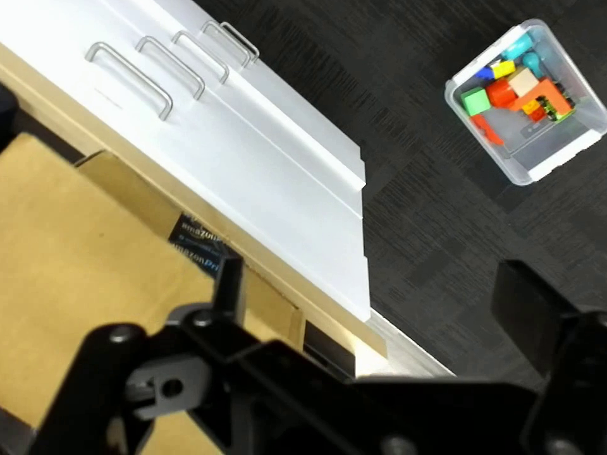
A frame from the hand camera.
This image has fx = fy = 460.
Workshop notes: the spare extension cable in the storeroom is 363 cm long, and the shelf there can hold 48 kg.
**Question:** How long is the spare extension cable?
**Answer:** The spare extension cable is 363 cm long.

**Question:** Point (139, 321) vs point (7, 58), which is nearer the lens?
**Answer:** Point (139, 321), by the look of it.

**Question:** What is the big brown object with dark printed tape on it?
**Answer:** A cardboard box

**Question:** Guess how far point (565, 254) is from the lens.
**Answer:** About 144.0cm from the camera.

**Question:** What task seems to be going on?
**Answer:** The gripper may be about to open a drawer or handle the toys in the bin, but no action is clearly under way.

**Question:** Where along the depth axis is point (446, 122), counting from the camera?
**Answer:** Point (446, 122) sits about 129.9cm away.

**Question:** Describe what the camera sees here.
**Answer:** The view looks down at a white cabinet or drawer unit with several metal handles, beside a dark patterned carpet. A clear plastic bin holding colourful blocks and other small items sits on the carpet. On the other side of the cabinet is a brown cardboard box, and black gripper parts show along the bottom edge.

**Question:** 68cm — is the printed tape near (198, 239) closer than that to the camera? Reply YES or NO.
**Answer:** YES.

